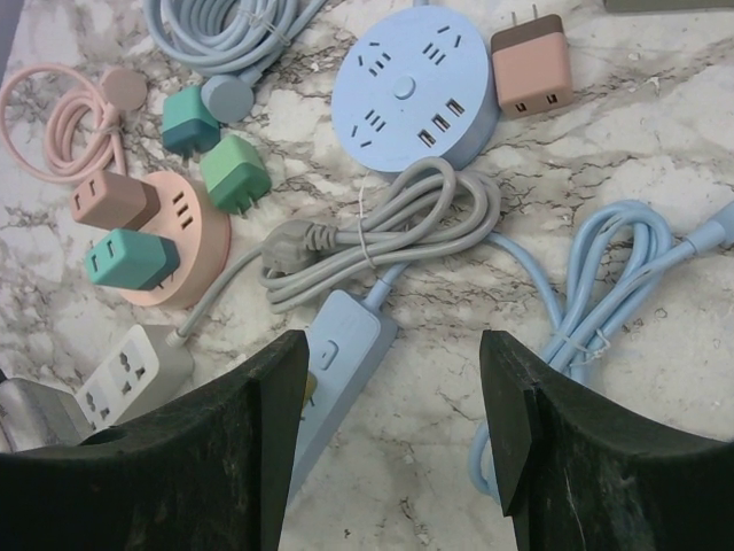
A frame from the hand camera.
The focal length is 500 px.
Q: Suppose a pointer is wrongly resting on the green adapter seen at x=233, y=169 instead of the round blue socket hub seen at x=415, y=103. To fix it, should it slide right or left in the picture?
1) right
2) left
A: 1)
Q: To guard the round blue socket hub against a sideways collision with the pink adapter seen at x=162, y=207, on which side of the round blue socket hub should a bumper go, right or left?
1) right
2) left
A: 2)
Q: If the photo were read like a map with north at the top, which of the pink adapter seen at x=162, y=207 or the round blue socket hub would be further north?
1) the pink adapter
2) the round blue socket hub
A: 2)
Q: Suppose you trimmed away the left half of the picture. Would most of the pink adapter seen at x=162, y=207 remain?
1) yes
2) no
A: 2)
